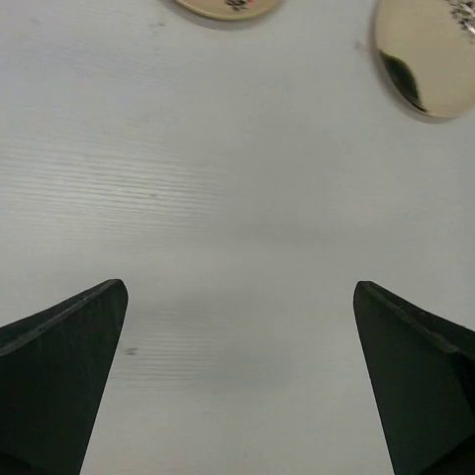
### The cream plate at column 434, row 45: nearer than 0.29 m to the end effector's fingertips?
No

